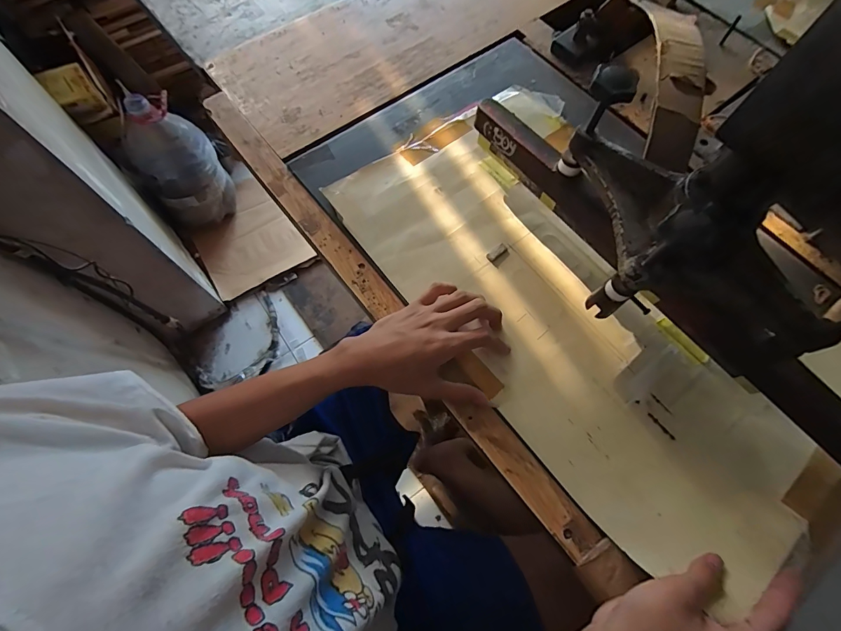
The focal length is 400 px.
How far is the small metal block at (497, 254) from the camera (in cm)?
45.2
